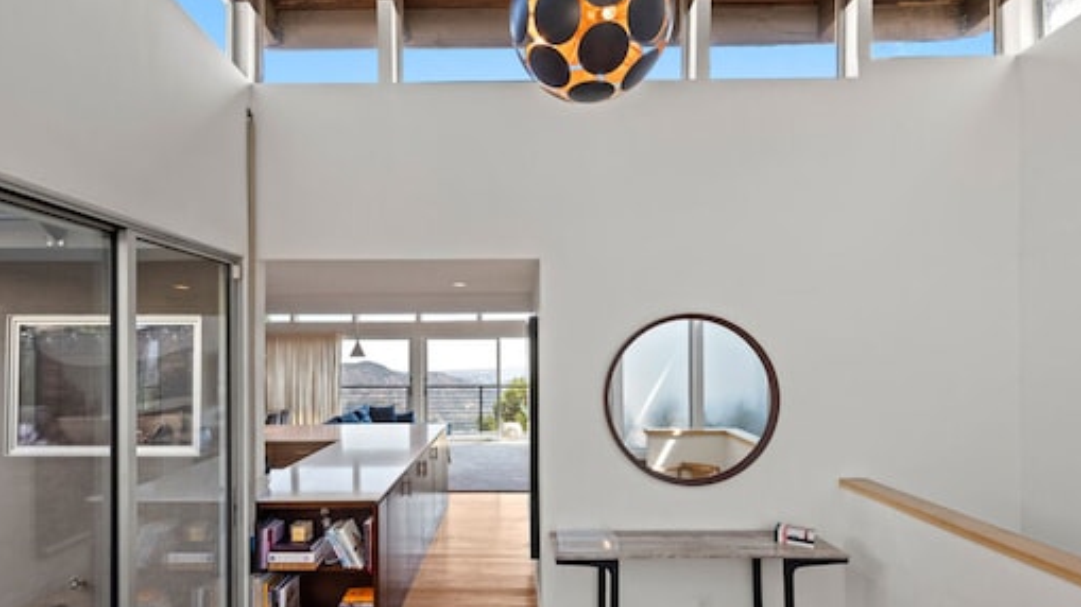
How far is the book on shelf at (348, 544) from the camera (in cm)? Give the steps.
Opposite edges: (336, 521), (360, 570)
Actual span ≈ 29.4 cm
Span in the image = √((360 - 336)² + (570 - 521)²) = 55 px
Focal length ≈ 680 px
Depth = focal length · actual span / span in the image = 680 · 29.4 / 55 = 363.5 cm
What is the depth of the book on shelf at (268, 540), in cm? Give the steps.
Opposite edges: (272, 516), (266, 570)
Actual span ≈ 28.7 cm
Span in the image = √((272 - 266)² + (570 - 516)²) = 54 px
Depth = focal length · actual span / span in the image = 680 · 28.7 / 54 = 361.4 cm
